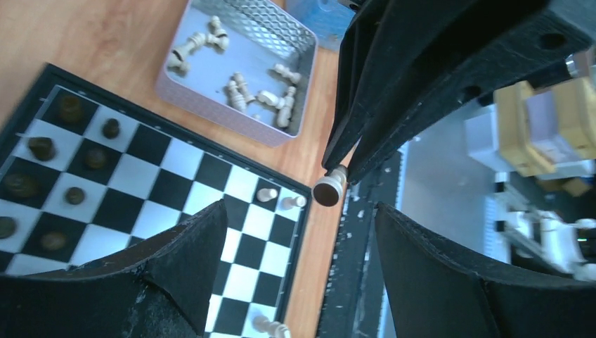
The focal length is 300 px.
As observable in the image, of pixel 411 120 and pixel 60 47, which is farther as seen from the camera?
pixel 60 47

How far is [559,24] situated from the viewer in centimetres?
8.8

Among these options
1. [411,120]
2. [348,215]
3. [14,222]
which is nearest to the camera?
[411,120]

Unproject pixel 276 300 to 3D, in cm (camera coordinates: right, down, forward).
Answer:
(-3.2, 15.4, 36.3)

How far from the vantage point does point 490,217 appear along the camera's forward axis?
0.774m

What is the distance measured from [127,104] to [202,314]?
0.869 feet

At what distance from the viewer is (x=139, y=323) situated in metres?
0.067

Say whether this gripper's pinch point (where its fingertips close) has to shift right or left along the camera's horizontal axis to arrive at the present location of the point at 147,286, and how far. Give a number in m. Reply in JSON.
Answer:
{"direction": "left", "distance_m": 0.035}

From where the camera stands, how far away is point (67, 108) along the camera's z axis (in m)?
0.254

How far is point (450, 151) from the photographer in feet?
2.330

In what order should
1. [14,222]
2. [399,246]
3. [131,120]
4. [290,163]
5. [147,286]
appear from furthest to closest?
[290,163] → [131,120] → [14,222] → [399,246] → [147,286]

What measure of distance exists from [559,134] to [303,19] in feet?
1.873

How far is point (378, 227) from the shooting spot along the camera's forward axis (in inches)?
5.50

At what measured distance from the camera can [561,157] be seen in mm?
697

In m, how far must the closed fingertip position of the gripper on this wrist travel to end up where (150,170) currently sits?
0.219

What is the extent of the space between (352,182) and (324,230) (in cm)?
28.8

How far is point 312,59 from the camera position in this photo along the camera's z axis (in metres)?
0.431

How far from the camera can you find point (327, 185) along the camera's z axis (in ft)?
0.506

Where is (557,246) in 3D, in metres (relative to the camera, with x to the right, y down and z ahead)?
(0.751, 0.219, 0.888)

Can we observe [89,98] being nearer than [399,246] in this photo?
No

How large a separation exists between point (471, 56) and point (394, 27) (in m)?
0.029

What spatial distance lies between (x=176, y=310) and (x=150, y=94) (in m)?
0.310

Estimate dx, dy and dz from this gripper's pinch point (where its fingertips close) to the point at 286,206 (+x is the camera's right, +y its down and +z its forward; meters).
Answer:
(-0.020, 0.027, 0.239)

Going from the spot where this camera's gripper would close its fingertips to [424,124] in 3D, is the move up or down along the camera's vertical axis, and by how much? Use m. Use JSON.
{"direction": "up", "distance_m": 0.039}

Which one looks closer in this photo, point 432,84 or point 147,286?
point 147,286

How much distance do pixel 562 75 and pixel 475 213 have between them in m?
0.360

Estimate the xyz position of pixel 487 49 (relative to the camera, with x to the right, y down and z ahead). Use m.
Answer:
(0.063, -0.042, 0.103)
